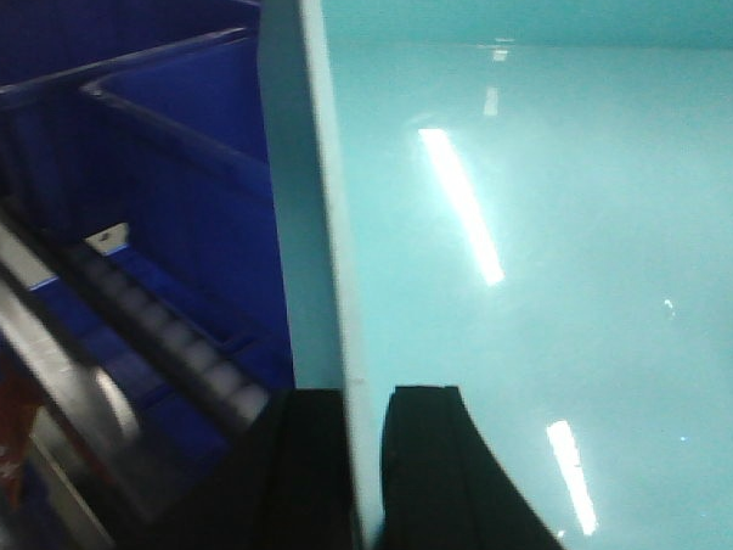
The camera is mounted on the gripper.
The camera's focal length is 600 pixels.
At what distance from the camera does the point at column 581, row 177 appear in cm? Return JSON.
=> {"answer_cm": 24.2}
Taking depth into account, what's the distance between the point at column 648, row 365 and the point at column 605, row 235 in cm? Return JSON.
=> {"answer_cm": 5.1}
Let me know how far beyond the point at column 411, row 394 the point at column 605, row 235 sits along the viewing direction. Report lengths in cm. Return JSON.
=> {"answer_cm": 13.5}
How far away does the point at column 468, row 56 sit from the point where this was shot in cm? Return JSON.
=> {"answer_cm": 25.1}
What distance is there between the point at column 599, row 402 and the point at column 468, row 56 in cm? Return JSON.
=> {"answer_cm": 14.6}
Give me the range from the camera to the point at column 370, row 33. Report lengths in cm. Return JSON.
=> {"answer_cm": 24.5}
